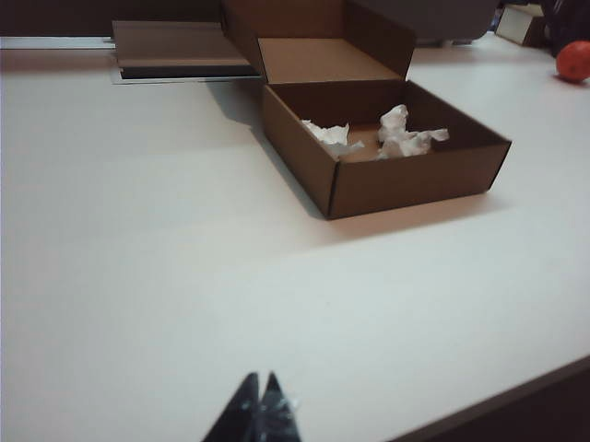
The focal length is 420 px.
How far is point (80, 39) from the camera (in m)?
0.659
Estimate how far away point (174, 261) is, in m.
0.329
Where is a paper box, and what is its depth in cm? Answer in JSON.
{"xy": [397, 180], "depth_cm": 39.6}
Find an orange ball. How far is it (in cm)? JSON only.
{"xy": [572, 60], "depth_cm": 81.6}
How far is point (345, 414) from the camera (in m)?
0.247
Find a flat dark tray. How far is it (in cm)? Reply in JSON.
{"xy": [180, 51], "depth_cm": 68.1}
